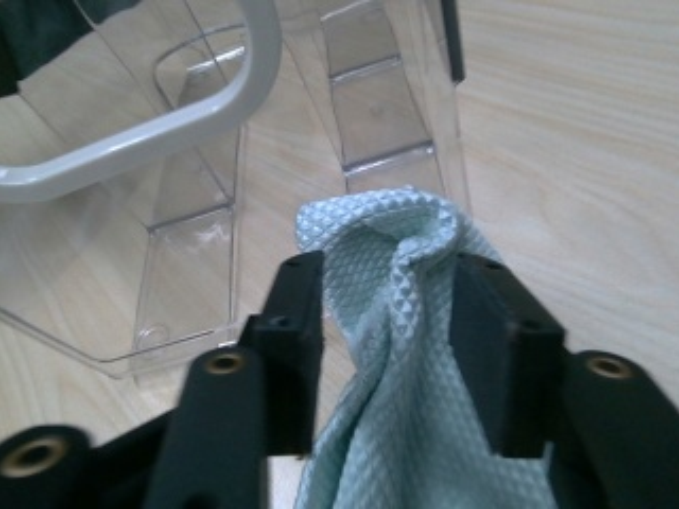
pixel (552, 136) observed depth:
0.192 metres
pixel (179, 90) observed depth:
0.324 metres
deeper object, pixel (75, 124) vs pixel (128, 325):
Pixel (75, 124)
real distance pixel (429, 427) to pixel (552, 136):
0.147 metres
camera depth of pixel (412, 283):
0.093 metres
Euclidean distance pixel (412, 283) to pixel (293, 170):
0.151 metres
